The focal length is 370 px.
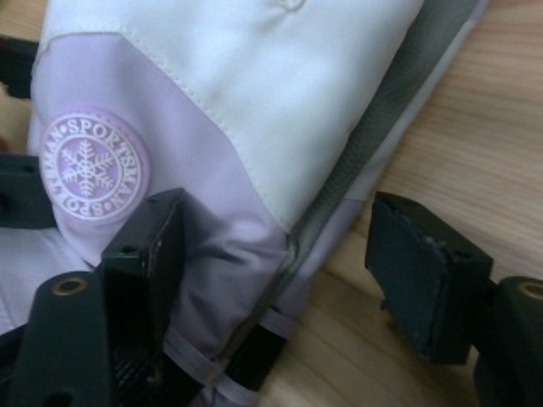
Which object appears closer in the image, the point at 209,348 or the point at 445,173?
the point at 209,348

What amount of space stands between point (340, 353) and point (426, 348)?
0.04m

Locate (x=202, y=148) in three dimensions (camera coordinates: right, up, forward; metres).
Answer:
(-0.017, 0.014, 0.089)

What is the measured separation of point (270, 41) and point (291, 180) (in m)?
0.03

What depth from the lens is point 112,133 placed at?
3.45 inches

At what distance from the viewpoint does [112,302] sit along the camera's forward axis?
6.3 cm

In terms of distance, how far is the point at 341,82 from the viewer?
82 millimetres

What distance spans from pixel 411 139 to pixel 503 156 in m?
0.03

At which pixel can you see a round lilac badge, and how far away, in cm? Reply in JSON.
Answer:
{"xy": [94, 168], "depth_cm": 8.9}

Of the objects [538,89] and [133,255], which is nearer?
[133,255]

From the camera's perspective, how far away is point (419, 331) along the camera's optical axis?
0.241 ft

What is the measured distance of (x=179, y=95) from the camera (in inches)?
3.45

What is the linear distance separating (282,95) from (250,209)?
0.090 feet

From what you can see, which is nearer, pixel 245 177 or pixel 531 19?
pixel 245 177

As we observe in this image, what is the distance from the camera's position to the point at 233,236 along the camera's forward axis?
87 mm

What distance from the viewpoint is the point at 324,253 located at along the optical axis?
0.365 ft

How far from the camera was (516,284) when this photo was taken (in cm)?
6.6

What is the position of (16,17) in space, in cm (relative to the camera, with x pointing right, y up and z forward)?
(-17.2, 12.5, 23.2)
